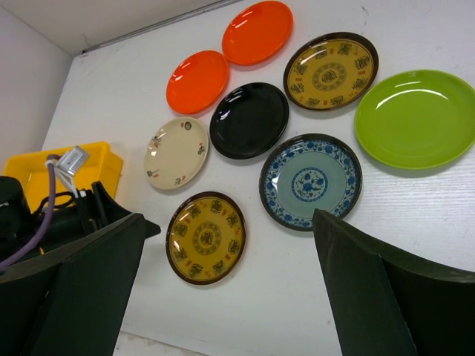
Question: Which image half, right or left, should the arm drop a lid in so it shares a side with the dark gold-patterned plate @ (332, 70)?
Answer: right

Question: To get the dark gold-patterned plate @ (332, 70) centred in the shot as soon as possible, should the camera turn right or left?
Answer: right

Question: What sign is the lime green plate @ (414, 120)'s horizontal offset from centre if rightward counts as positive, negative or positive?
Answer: positive

